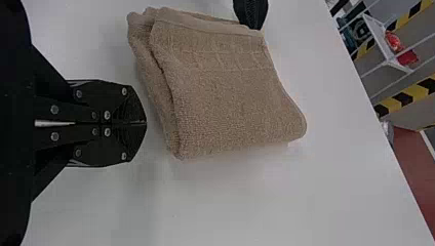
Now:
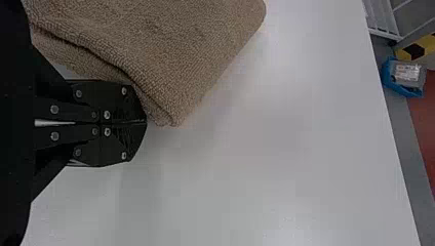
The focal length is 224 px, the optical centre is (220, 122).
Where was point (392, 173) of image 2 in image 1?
[415, 214]
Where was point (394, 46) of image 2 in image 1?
hidden
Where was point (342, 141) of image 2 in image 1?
[372, 187]
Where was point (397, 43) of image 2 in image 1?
hidden
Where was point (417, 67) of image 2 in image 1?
[385, 123]
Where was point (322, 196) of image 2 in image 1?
[370, 234]
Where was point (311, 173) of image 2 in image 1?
[358, 214]
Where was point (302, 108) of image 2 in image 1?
[339, 159]
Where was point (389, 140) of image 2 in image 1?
[405, 186]
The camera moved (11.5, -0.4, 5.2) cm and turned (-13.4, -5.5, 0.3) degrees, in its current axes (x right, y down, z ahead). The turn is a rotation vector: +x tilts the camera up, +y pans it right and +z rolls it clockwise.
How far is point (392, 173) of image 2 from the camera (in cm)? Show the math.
Same point in image 1: (415, 214)
Lens distortion: small
With the camera's turn undone = (415, 214) rotated by (13.4, 5.5, -0.3) degrees = (441, 162)
Parallax in x = 441 - 392 = 49 px
Pixels from centre = 441 - 220 = 221 px
Depth = (focal length × move right - pixels from centre × move ahead) / parallax = (224 × 11.5 - 221 × 5.2) / 49 = (2576 - 1149.2) / 49 = 1426.8 / 49 = 29.1 cm
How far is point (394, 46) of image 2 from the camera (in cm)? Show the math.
Same point in image 1: hidden, so can't triangulate
Estimated depth ≈ 178.8 cm
